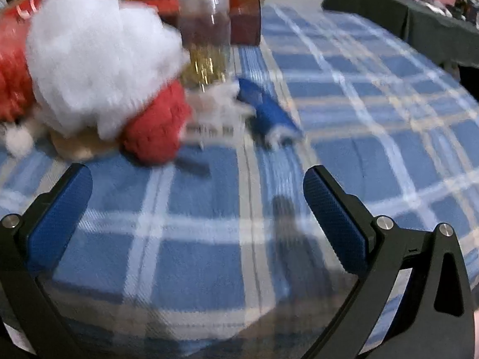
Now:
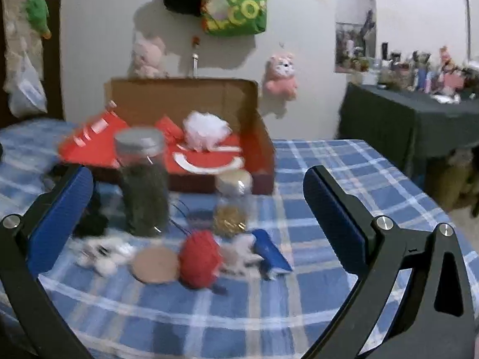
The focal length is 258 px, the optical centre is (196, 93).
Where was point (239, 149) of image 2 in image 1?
hidden
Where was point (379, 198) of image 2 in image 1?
[391, 64]
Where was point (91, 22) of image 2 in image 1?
out of view
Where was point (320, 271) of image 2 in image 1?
[345, 140]
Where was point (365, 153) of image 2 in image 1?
[364, 24]
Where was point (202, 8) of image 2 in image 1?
out of view
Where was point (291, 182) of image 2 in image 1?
[280, 37]
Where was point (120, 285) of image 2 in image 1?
[33, 168]
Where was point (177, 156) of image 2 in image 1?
hidden
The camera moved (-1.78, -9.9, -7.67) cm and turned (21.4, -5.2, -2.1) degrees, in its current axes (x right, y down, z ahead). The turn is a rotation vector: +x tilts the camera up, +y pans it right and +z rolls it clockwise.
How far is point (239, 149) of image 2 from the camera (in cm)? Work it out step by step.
In image 1: hidden, so can't triangulate
Estimated depth ~ 54.3 cm
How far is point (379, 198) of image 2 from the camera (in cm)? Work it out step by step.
In image 1: (391, 64)
Lens distortion: too large to triangulate
Estimated depth ~ 30.3 cm
